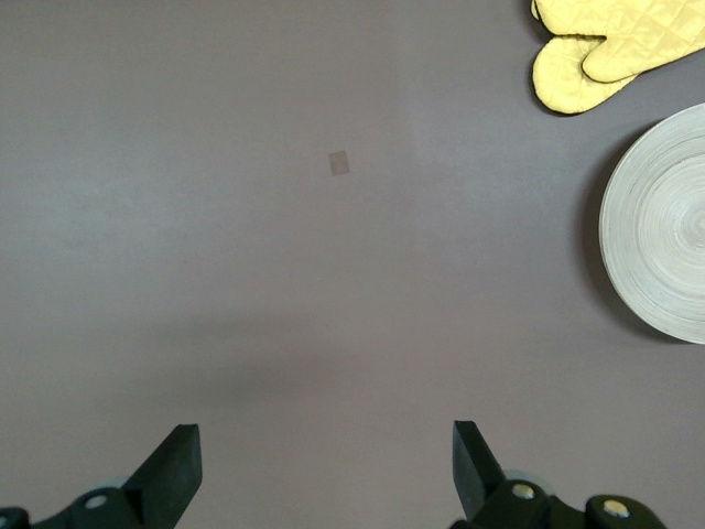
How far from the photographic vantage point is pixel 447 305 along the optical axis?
58.1cm

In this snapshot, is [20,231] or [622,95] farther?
[20,231]

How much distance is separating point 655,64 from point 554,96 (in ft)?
0.400

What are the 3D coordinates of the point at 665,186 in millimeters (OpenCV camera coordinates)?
(394, -105, 537)

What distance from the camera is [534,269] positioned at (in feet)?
1.876

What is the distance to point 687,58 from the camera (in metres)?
0.540

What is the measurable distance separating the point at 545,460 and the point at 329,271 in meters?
0.401

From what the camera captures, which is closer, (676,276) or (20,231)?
(676,276)

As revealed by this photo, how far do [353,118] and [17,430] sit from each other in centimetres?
66.6

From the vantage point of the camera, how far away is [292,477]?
0.613 metres

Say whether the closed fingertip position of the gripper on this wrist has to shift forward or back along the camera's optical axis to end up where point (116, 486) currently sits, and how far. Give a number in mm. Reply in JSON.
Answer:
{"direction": "back", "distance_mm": 55}

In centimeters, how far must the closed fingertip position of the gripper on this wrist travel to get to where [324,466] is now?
49.8

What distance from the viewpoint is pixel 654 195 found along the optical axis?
0.537 meters

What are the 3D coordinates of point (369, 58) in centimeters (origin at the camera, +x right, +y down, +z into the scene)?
(1.8, -27.6, 55.8)

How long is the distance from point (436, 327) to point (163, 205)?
1.352 feet

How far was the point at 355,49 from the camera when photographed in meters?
0.558

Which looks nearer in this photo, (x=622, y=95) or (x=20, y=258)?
(x=622, y=95)

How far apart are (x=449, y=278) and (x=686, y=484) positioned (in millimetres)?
437

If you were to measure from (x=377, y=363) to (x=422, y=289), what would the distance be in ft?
0.393

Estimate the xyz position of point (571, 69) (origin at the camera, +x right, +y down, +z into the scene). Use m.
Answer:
(0.271, -0.252, 0.534)

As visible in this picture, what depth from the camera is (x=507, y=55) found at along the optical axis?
55.0 cm

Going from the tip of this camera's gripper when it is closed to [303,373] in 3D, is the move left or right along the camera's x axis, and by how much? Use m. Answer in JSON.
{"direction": "left", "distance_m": 0.063}

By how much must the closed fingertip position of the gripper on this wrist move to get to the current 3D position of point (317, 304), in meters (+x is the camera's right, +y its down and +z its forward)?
(-0.042, -0.014, 0.424)

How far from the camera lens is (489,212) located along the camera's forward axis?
56.8cm

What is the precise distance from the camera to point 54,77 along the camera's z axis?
1.900 ft
